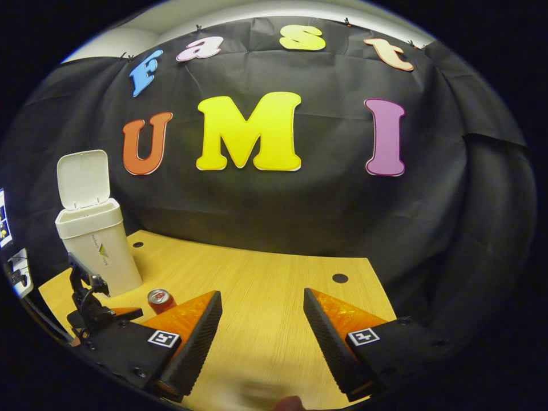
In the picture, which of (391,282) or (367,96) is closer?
(367,96)

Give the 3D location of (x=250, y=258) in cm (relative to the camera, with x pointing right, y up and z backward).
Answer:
(-8.9, -22.9, -66.9)

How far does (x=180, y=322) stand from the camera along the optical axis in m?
0.081

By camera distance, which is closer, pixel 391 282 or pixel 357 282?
pixel 357 282

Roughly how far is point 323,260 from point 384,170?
0.436 metres

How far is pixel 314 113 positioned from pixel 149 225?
0.876 meters

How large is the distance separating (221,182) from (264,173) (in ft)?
0.520

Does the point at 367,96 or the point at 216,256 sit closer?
the point at 367,96

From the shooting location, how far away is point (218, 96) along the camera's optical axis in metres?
0.524

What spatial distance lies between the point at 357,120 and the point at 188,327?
0.644 metres

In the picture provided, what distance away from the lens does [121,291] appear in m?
0.345

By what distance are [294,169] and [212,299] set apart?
0.499m

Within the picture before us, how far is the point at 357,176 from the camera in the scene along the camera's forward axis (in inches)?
21.13

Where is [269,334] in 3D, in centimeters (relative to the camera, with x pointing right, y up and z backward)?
(-0.7, -33.6, -32.4)

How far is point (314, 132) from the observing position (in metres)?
0.515

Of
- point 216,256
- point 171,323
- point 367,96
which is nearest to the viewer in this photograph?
point 171,323

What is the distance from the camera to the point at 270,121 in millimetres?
523

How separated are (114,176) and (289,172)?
0.870m

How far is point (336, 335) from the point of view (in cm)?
7.1

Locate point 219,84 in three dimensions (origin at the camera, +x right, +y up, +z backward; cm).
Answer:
(-19.3, 51.1, -51.6)

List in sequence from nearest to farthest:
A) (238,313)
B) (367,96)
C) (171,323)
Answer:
1. (171,323)
2. (238,313)
3. (367,96)

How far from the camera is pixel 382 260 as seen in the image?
64.6 centimetres

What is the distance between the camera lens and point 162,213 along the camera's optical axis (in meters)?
0.688
